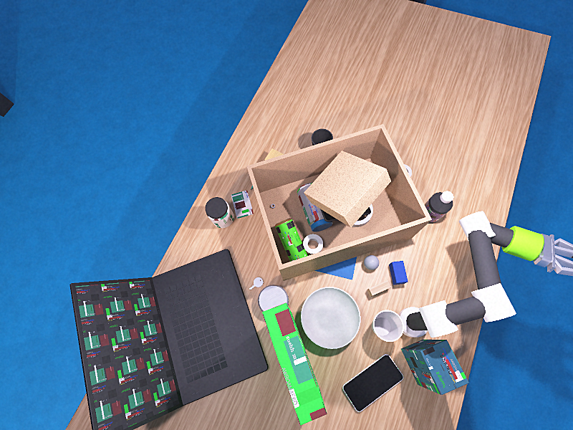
depth of the phone located at (372, 383)

0.861 m

I'd like to know the distance between the bottle located at (439, 205) and the point at (427, 51).

0.665 m

Estimate the camera's range to the bottle located at (439, 205).

0.907 m

Checking: how far is the can located at (272, 297) from my camera right now?

0.921 m

Which sits further from the lens, the point at (554, 381) or the point at (167, 315)?

the point at (554, 381)

quick check: the point at (392, 360) or the point at (427, 51) closer to cam?

the point at (392, 360)

distance from camera to the point at (496, 429)?

1.341 m

Find the distance between the point at (327, 228) and the camera.

1.015 m

